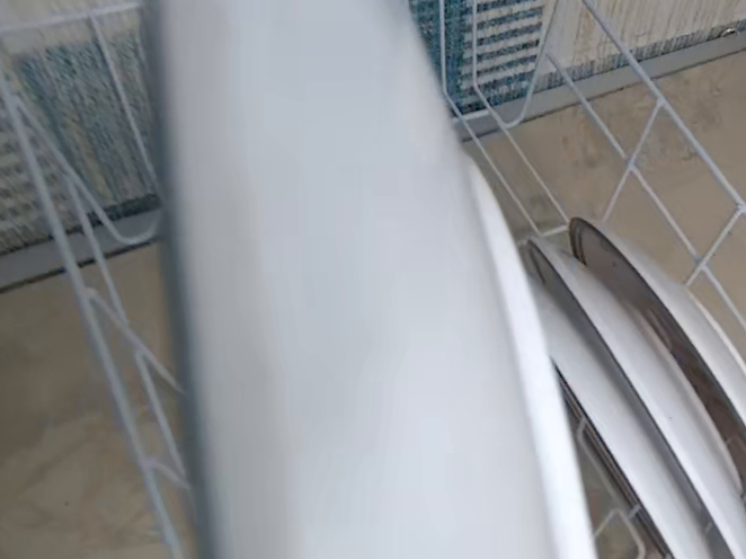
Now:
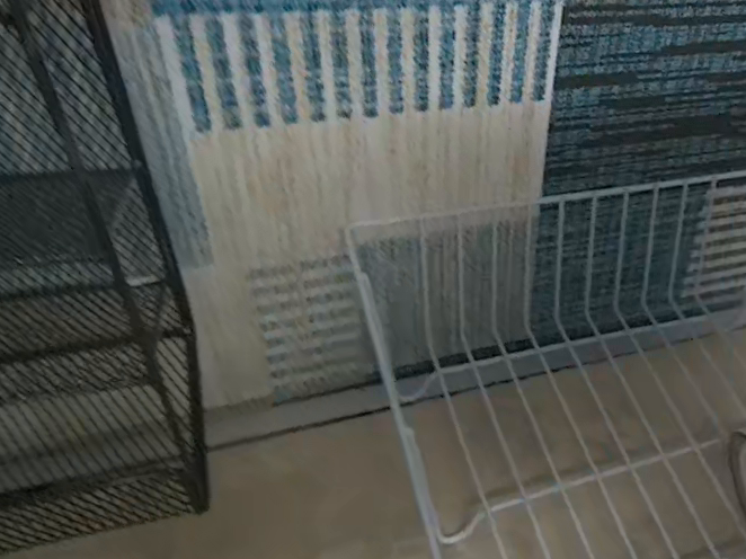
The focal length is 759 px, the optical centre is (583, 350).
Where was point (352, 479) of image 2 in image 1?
[72, 342]
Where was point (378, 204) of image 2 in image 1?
[21, 0]
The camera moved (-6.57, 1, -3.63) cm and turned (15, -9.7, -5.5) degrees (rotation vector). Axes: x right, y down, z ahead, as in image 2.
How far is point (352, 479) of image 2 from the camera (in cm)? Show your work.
In image 1: (72, 342)
Lens distortion: small, but non-square pixels can throw off triangulation
Estimated depth ≈ 49.7 cm
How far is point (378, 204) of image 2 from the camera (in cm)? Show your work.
In image 1: (21, 0)
Lens distortion: small, but non-square pixels can throw off triangulation
Estimated depth ≈ 48.3 cm
